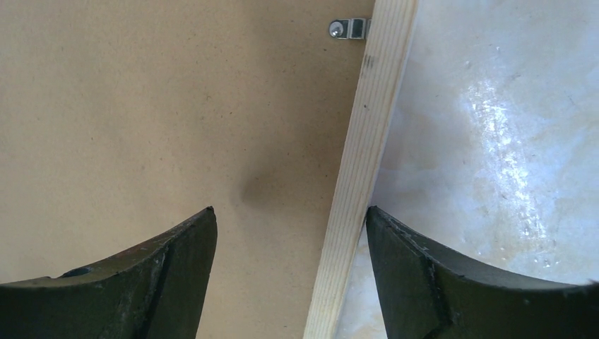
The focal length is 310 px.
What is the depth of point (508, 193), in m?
0.129
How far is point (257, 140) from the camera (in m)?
0.164
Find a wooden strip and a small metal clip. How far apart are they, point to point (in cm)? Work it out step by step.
Wooden strip: at (393, 15), depth: about 12.4 cm
Small metal clip: at (346, 28), depth: about 13.4 cm
Difference in the image plane: about 1.8 cm
Depth difference = 13.4 - 12.4 = 1.0 cm
Total distance = sqrt(difference in the image plane^2 + depth difference^2) = sqrt(1.8^2 + 1.0^2) = 2.1 cm
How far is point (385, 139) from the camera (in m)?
0.140
